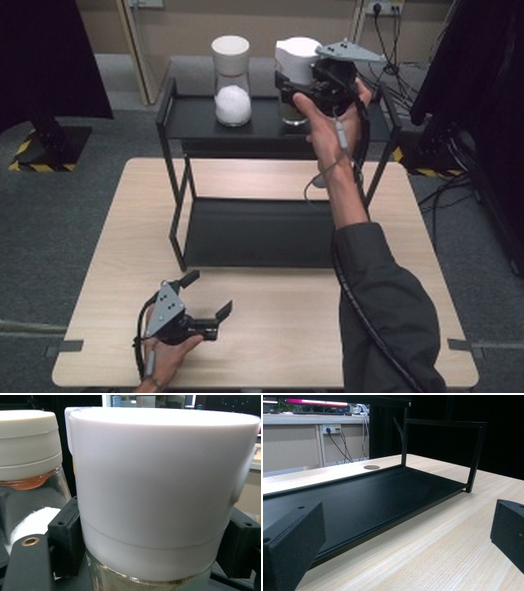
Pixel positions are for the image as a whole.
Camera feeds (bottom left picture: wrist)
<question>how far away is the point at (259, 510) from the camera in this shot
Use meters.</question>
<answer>~1.476 m</answer>
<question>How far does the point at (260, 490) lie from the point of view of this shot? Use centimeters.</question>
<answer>~140.3 cm</answer>
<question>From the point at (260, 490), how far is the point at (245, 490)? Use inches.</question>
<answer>~3.9 in</answer>
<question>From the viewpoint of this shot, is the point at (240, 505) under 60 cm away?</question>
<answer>no</answer>
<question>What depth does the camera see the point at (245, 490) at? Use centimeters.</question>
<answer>~145.2 cm</answer>
